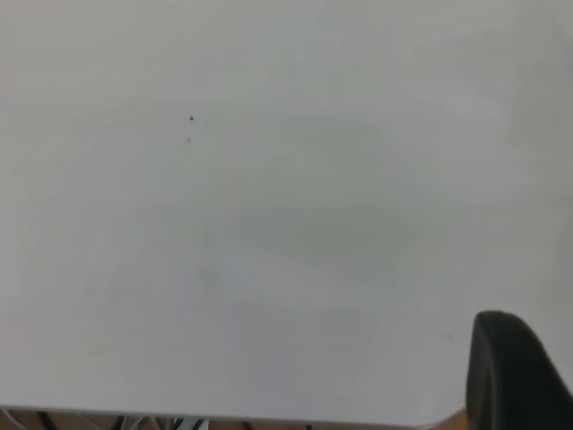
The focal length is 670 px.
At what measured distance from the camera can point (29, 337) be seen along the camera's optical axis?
0.468 m

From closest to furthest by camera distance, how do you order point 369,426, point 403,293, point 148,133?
point 369,426 < point 403,293 < point 148,133

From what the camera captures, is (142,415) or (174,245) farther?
(174,245)

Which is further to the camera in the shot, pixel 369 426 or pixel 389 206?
pixel 389 206

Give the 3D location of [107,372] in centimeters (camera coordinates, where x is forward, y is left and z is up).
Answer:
(45.6, 11.9, -10.4)

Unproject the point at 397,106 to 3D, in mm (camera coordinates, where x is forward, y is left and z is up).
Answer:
(547, -90, 89)

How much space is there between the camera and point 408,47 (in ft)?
1.882

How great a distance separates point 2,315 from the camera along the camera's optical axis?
476mm

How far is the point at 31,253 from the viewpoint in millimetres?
496

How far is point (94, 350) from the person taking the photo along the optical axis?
463 millimetres

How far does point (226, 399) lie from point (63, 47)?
33.2cm

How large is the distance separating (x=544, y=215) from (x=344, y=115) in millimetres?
172

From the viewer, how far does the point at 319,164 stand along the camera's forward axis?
1.718ft

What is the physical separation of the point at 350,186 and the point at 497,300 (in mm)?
134

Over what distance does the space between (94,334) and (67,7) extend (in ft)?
0.997

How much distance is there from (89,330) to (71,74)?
0.736 feet

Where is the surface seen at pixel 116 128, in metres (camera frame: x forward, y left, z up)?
(0.543, 0.136, 0.069)

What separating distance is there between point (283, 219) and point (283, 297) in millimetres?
61

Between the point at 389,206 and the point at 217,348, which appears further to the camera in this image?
the point at 389,206

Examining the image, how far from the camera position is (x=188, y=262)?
1.604ft

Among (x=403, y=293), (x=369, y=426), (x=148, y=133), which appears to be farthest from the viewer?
(x=148, y=133)

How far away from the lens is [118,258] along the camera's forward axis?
1.615 ft

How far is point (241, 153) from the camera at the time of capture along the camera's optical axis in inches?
20.85
